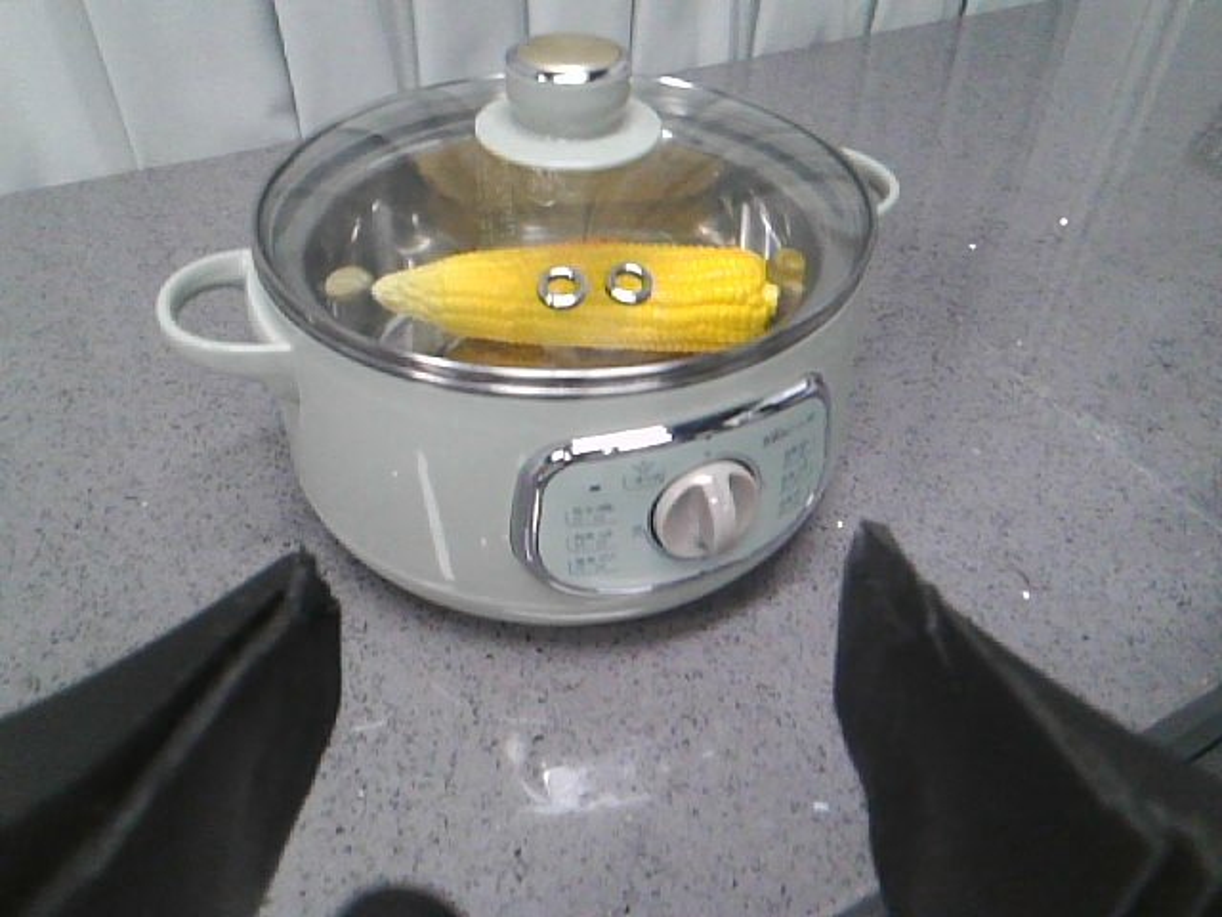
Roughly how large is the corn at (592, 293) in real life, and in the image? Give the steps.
Actual size ~ 17.3 cm
Edge pixels: (375, 283), (775, 303)
Apparent size = sqrt((775 - 375)**2 + (303 - 283)**2) = 400 px
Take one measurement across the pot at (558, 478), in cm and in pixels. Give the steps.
Actual size ~ 20.2 cm
Edge pixels: (405, 587), (629, 78)
Apparent size = sqrt((629 - 405)**2 + (587 - 78)**2) = 556 px
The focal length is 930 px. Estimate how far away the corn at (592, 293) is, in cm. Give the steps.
Depth = focal length * actual size / apparent size = 930 * 17.3 / 400 = 40.2 cm
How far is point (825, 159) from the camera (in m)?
0.387
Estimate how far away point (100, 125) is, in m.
0.646
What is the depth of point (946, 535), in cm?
41.5
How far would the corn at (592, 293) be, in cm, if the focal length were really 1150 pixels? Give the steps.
Depth = focal length * actual size / apparent size = 1150 * 17.3 / 400 = 49.7 cm
